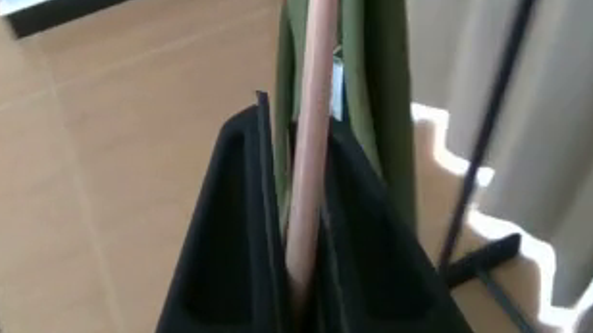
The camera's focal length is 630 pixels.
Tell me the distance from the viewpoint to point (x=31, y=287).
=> 135 cm
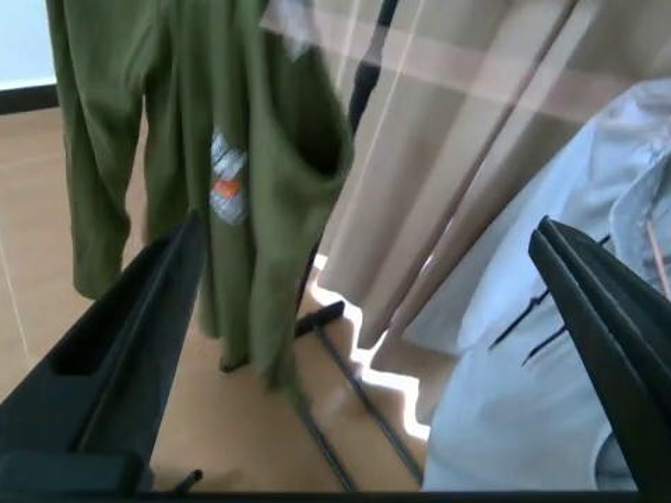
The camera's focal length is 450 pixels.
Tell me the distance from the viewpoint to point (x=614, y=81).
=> 57 cm
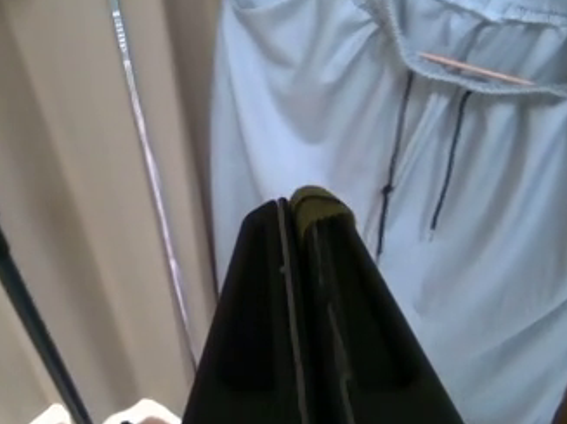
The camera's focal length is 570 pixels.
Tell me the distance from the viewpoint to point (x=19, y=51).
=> 67 cm
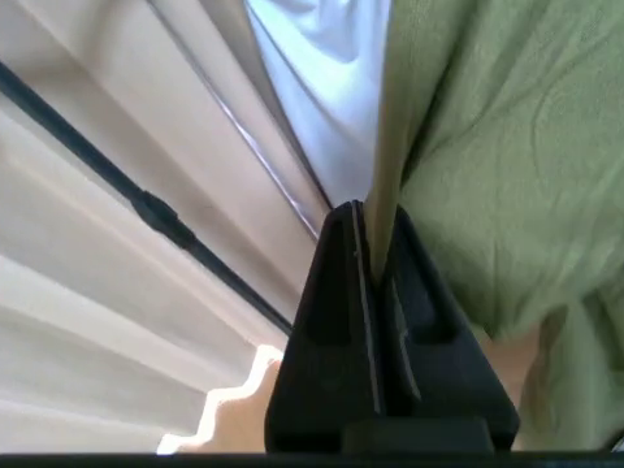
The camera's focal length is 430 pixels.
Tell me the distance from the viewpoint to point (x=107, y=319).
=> 84 cm
